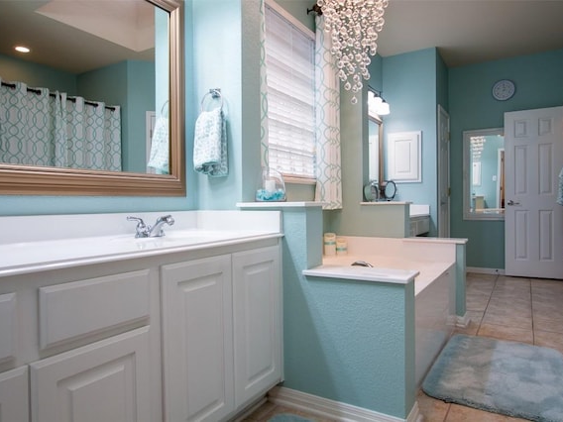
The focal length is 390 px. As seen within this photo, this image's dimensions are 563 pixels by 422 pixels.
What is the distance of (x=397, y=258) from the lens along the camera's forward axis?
3183 mm

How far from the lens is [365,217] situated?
3328 mm

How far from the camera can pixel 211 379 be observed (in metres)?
1.46

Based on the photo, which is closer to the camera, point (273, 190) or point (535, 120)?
point (273, 190)

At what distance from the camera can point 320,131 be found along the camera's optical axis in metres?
3.03

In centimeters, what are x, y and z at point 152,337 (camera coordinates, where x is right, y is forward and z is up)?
(-41, 123, -40)

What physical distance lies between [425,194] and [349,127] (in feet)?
5.91

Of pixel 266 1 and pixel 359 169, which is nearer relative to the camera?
pixel 266 1

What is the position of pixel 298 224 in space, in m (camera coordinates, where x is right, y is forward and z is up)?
(0.08, 1.87, -0.06)

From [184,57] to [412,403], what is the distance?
2053 mm

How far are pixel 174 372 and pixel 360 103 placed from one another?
2679 millimetres

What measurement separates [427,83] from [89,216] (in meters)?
4.28

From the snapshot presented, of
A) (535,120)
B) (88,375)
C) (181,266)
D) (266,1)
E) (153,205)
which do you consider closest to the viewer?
(88,375)

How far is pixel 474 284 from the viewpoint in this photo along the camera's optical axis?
458 centimetres

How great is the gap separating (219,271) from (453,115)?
16.4ft

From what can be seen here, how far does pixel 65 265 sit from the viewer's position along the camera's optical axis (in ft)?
3.27

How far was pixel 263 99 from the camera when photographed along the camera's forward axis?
7.54ft

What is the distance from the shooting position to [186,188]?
7.07ft

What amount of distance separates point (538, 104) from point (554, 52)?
65cm

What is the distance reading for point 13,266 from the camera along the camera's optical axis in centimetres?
91

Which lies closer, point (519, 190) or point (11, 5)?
point (11, 5)

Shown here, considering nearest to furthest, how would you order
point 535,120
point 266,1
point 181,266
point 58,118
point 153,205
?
point 181,266 < point 58,118 < point 153,205 < point 266,1 < point 535,120

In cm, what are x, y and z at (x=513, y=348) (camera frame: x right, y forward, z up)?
(150, 253, -89)
